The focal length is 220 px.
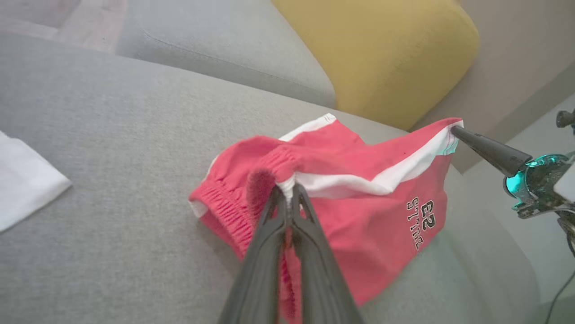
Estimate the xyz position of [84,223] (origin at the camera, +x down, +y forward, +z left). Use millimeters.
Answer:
(34, 139, 134)

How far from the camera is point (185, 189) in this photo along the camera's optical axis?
18.6 cm

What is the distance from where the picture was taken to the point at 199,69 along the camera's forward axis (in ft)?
1.513

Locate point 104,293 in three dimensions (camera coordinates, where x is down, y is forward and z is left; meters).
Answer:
(0.072, 0.124, 0.108)

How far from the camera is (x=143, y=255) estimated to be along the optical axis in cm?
14.4

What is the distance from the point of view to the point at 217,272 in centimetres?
15.9

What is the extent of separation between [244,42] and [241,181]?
487mm

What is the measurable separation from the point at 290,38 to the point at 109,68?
632mm

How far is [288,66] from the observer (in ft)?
1.902

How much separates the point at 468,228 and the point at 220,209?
456 millimetres

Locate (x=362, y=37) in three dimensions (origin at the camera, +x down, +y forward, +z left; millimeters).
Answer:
(-416, 666, -231)

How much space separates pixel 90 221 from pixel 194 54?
0.413m

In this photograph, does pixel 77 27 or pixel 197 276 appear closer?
pixel 197 276

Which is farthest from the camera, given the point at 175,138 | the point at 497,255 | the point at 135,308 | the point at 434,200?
the point at 497,255

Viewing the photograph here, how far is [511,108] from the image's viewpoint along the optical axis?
600 mm

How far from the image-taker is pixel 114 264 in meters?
0.134

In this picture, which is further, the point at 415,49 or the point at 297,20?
the point at 297,20

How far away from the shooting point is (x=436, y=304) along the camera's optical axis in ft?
0.799

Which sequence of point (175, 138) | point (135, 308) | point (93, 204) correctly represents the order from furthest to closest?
point (175, 138) → point (93, 204) → point (135, 308)

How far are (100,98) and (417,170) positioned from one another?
13.09 inches

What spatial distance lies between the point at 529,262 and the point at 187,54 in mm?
858

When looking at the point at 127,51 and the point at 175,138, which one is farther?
the point at 127,51

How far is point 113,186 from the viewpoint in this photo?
0.531 feet
